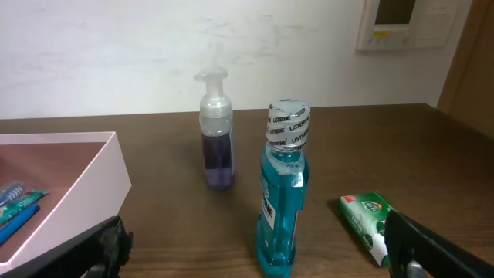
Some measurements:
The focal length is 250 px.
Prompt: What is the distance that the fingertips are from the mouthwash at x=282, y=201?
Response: 10.6 cm

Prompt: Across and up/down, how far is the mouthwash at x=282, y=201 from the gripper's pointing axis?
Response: right: 2.9 cm, then down: 5.5 cm

